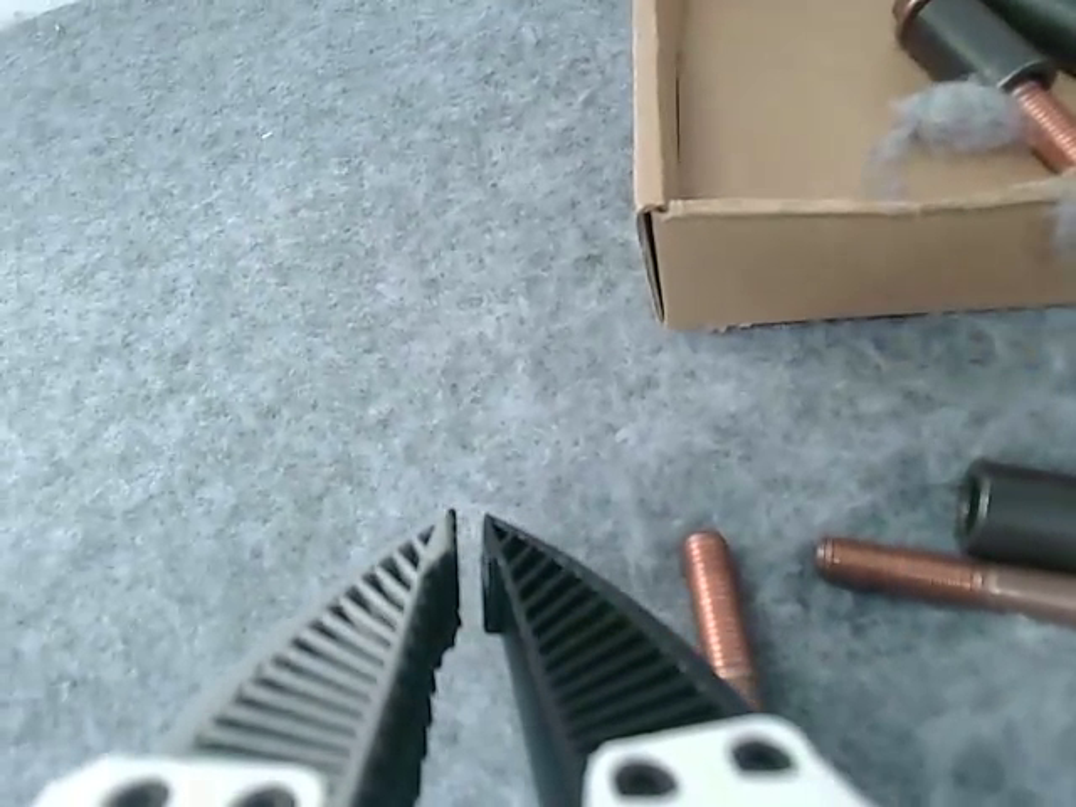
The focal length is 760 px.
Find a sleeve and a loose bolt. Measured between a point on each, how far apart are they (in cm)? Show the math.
Sleeve: at (1021, 515), depth: about 14.1 cm
Loose bolt: at (722, 614), depth: about 15.0 cm
Offset across the image: about 5.7 cm
Depth offset = 15.0 - 14.1 = 0.9 cm
Straight-line distance = sqrt(offset across the image^2 + depth offset^2) = sqrt(5.7^2 + 0.9^2) = 5.8 cm
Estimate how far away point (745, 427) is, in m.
0.176
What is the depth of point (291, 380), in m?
0.217
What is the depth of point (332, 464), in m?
0.201
